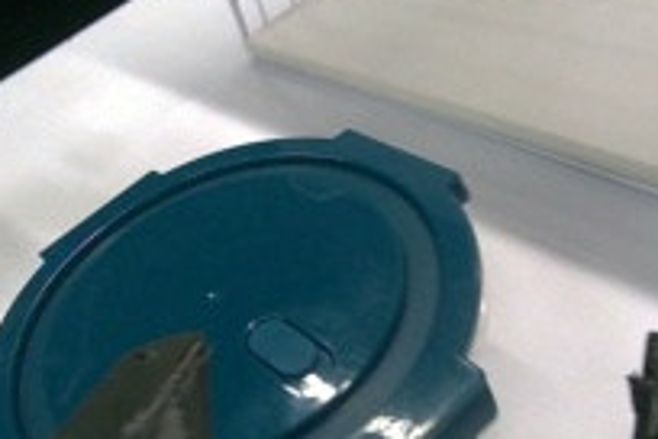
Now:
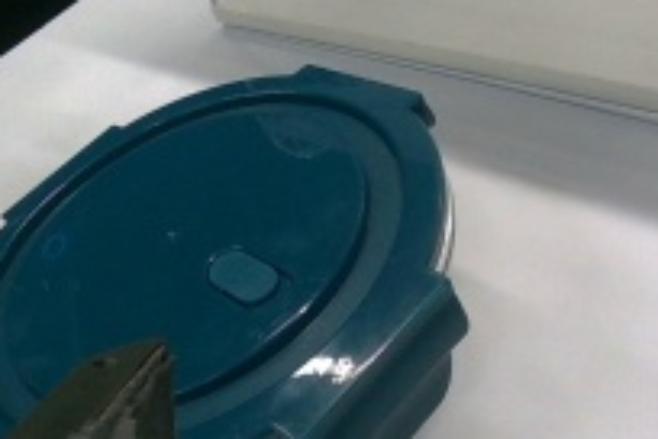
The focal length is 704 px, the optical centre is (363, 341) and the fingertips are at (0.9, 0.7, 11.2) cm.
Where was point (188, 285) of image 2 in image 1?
[228, 351]
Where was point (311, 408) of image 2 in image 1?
out of view
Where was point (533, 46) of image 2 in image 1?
[561, 116]
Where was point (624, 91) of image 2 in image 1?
[646, 171]
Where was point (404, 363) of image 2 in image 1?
out of view
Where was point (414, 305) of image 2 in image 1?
[449, 392]
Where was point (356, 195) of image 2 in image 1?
[394, 274]
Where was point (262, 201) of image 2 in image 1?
[303, 270]
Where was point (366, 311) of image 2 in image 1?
[403, 394]
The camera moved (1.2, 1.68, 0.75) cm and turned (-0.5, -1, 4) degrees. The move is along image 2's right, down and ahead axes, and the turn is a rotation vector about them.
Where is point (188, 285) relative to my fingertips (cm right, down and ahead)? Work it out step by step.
Match in image 1: (228, 351)
Lens distortion: small
Without the rotation = (228, 351) rotated by (0.5, 1, -4) degrees = (242, 354)
Disparity in y = 354 - 285 = 69 px
Pixels from centre = 354 - 341 = 13 px
Depth = (focal length · move down - pixels from centre · move ahead) / disparity = (704 · 1.68 - 13 · 0.75) / 69 = (1182.72 - 9.75) / 69 = 1172.97 / 69 = 17.0 cm
Right of the camera = (x - centre x) · depth / focal length = (188 - 363) · 17.0 / 704 = -4.2 cm
Down from the camera = (y - centre y) · depth / focal length = (285 - 341) · 17.0 / 704 = -1.4 cm
From the fingertips = (right, down, depth) - fingertips = (-4.2, -1.4, 17.0) - (0.9, 0.7, 11.2) = (-5.1, -2.1, 5.8) cm
If I closed now, would that point be between the fingertips? no
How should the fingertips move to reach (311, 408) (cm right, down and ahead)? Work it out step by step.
Match in image 1: out of view, so can't triangulate
Depth ≈ 14.4 cm
Right of the camera = (x - centre x) · depth / focal length = (311 - 363) · 14.4 / 704 = -1.1 cm
Down from the camera = (y - centre y) · depth / focal length = (408 - 341) · 14.4 / 704 = 1.4 cm
From the fingertips = (right, down, depth) - fingertips = (-1.1, 1.4, 14.4) - (0.9, 0.7, 11.2) = (-2.0, 0.7, 3.2) cm
If I closed now, would that point be between the fingertips? no
